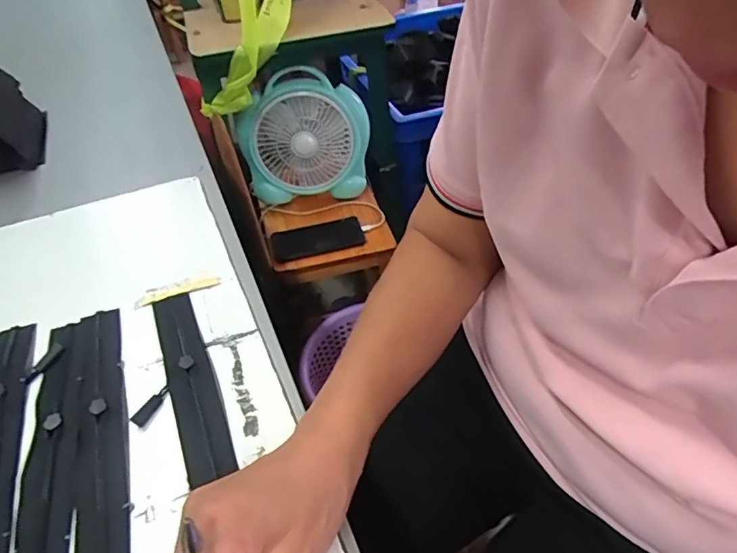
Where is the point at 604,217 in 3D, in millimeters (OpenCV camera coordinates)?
(116, -29, 263)

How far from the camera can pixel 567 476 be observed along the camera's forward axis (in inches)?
14.82

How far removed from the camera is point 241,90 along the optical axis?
856 mm

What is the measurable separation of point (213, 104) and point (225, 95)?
26mm

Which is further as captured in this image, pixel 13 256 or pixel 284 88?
pixel 284 88

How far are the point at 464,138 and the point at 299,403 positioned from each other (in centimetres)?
21.4

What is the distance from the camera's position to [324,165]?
1021 mm

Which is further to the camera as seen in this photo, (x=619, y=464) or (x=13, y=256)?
(x=13, y=256)

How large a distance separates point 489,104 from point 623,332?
0.471 ft

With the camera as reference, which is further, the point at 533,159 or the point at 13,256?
the point at 13,256

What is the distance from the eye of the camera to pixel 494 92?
284 millimetres

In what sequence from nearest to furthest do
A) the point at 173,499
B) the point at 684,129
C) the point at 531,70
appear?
1. the point at 684,129
2. the point at 531,70
3. the point at 173,499

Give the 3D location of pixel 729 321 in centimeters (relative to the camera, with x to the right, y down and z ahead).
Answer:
(15.6, 1.9, 22.9)

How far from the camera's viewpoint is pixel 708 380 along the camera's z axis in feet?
0.827

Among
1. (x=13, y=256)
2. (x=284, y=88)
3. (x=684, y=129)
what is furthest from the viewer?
(x=284, y=88)

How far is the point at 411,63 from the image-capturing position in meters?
1.446

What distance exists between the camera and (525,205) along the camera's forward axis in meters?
0.303

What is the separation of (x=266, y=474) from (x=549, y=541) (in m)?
0.233

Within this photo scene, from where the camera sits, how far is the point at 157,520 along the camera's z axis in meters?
0.316

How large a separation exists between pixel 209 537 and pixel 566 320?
0.225m

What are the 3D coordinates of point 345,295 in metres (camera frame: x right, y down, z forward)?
(-0.061, 0.050, 1.425)

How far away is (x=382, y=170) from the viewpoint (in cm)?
108.4

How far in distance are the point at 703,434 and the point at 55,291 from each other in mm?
587
